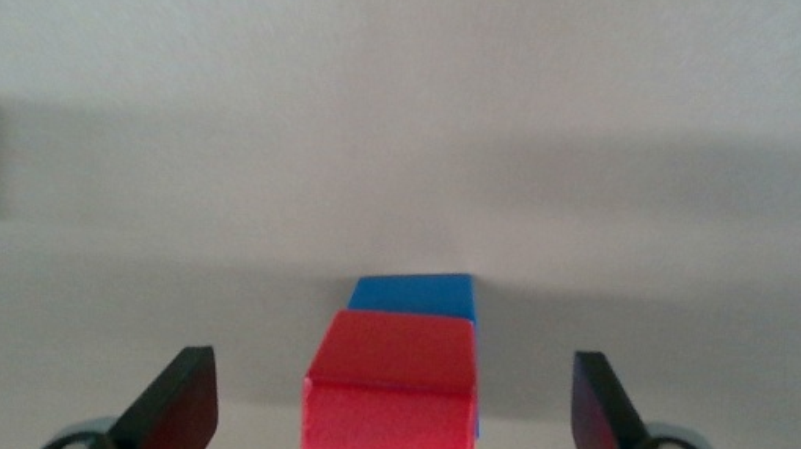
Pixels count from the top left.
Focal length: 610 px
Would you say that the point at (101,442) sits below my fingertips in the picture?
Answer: yes
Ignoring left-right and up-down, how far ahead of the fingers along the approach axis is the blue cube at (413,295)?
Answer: approx. 82 mm
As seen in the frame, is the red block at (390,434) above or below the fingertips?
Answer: below
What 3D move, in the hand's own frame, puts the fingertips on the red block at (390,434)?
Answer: left 4 mm, down 26 mm, forward 11 mm
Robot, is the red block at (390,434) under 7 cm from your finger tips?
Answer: yes
